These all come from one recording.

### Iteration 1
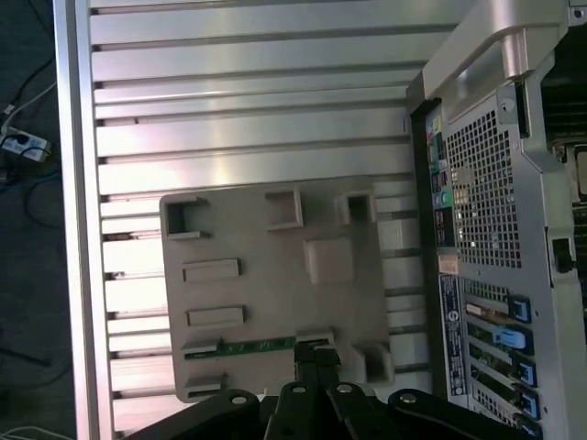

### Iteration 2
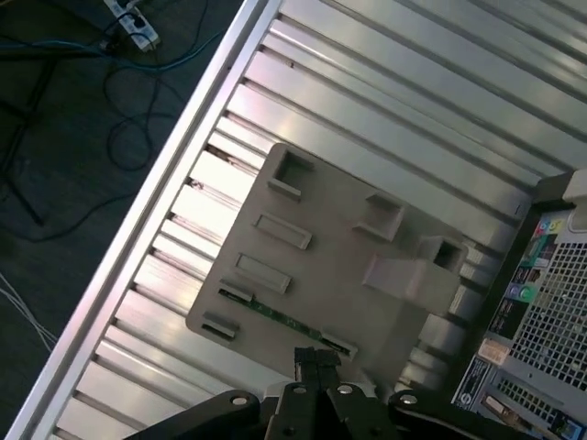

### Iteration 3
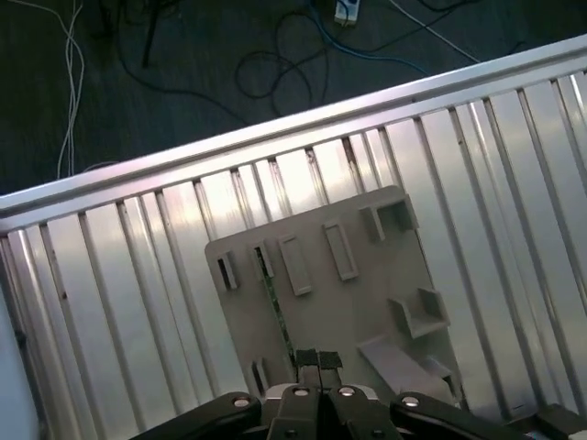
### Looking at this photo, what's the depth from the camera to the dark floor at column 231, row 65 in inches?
~47.7 inches.

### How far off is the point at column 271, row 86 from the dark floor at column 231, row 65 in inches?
~6.2 inches.

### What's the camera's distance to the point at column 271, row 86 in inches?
~47.9 inches.

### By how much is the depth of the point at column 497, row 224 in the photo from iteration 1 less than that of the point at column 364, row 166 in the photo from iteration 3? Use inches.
4.7 inches.

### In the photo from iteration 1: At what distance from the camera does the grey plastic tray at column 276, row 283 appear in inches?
~14.3 inches.

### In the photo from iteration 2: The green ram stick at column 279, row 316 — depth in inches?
~14.0 inches.

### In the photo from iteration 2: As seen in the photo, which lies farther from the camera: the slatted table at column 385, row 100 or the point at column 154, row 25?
The point at column 154, row 25.

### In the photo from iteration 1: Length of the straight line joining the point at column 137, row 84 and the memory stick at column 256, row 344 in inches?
~11.6 inches.

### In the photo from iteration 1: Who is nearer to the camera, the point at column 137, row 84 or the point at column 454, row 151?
The point at column 454, row 151.

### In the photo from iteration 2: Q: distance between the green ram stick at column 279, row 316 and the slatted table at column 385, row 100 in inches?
~9.8 inches.

